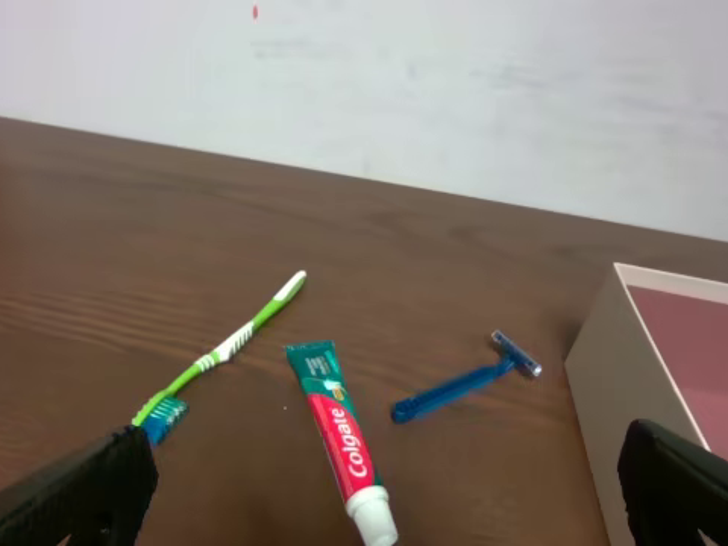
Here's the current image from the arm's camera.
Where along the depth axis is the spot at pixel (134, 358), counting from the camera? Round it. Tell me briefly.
The spot at pixel (134, 358) is at a depth of 32 cm.
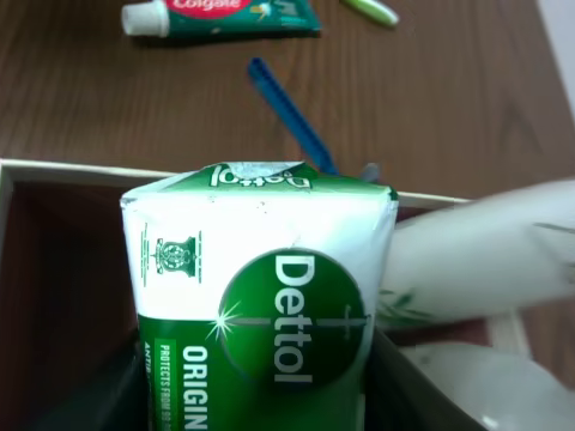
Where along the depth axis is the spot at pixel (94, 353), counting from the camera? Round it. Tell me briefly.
The spot at pixel (94, 353) is at a depth of 17 cm.
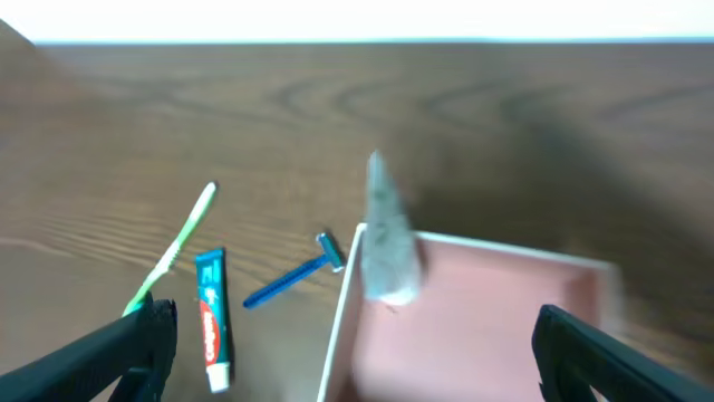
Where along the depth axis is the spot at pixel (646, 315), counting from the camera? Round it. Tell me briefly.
The spot at pixel (646, 315) is at a depth of 32 cm.
